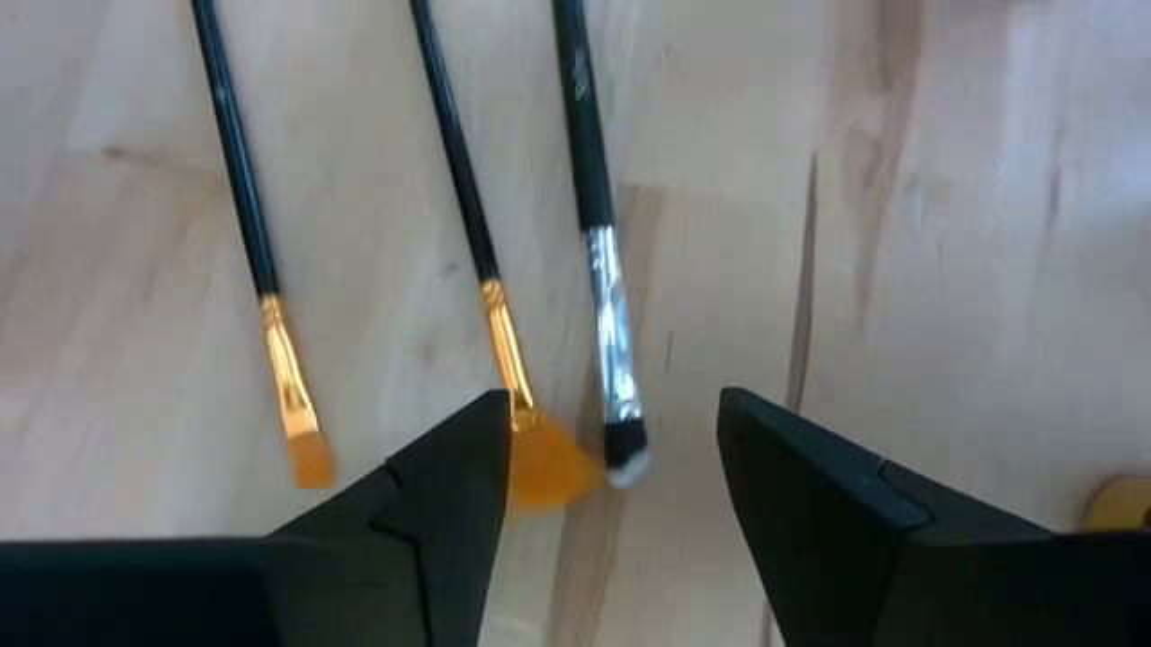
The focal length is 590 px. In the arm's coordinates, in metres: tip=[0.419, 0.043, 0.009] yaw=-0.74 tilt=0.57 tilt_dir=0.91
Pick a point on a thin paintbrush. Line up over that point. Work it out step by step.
Thin paintbrush: pixel (310, 452)
Going straight down, the gripper lands at: (626, 422)
Error right in the image ≈ -0.067 m
Error up in the image ≈ -0.007 m
Image right, in the arm's axes = (cos(yaw), sin(yaw)) = (cos(-0.74), sin(-0.74)) = (0.738, -0.674)
Image up, in the arm's axes = (-sin(yaw), cos(yaw)) = (0.674, 0.738)
Move = error right × image right + error up × image up = -0.067 × (0.738, -0.674) + (-0.007) × (0.674, 0.738) = (-0.054, 0.040) m
New position = tip + move = (0.419, 0.043) + (-0.054, 0.040) = (0.365, 0.083) m
Length of the move = √((-0.054)² + 0.040²) = 0.067 m
Lined up to begin with (within 0.02 m)? 0.067 ≥ 0.02, so no
